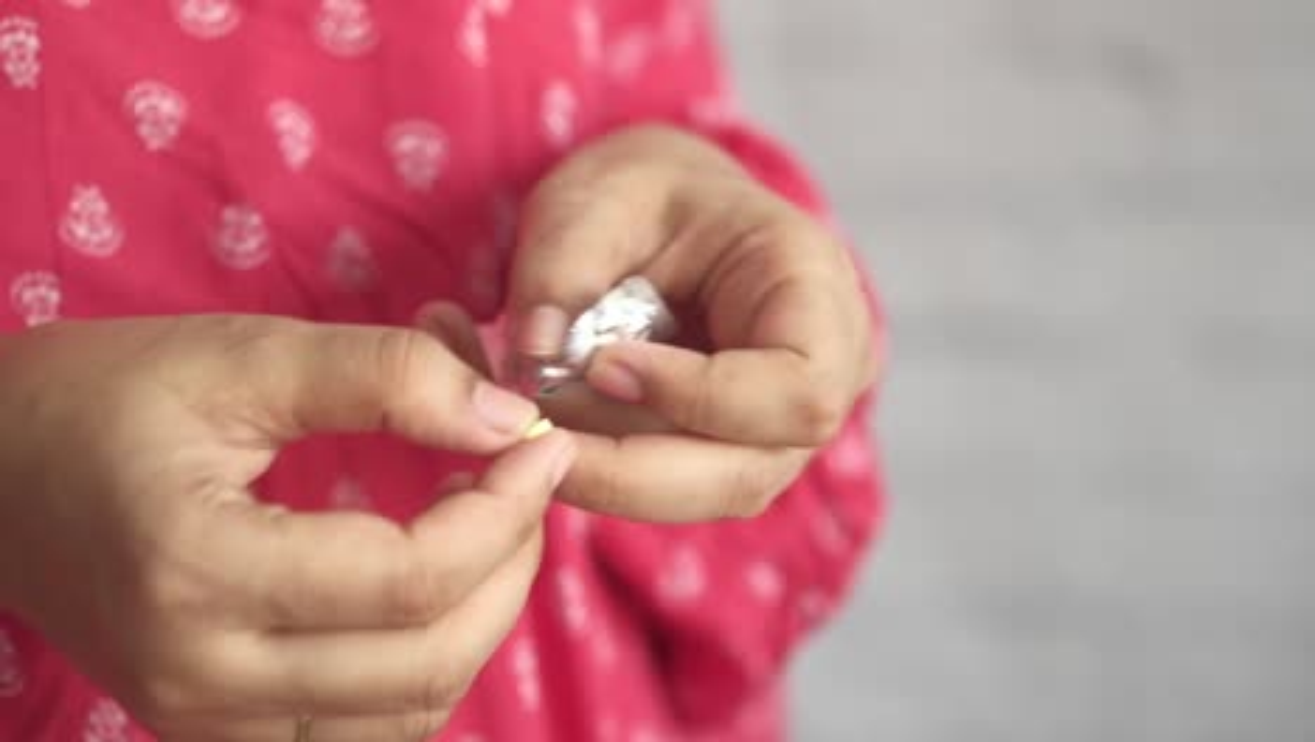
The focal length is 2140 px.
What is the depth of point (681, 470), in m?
0.415
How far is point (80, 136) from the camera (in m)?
0.427
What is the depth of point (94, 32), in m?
0.425
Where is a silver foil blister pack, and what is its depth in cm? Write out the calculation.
Position in the image: (599, 333)
Opposite edges: (518, 386), (658, 296)
Span in the image = sqrt((658 - 518)^2 + (386 - 296)^2) = 166 px
True span ≈ 3.3 cm
Distance from the camera = focal length * true span / span in the image = 2140 * 3.3 / 166 = 42.5 cm
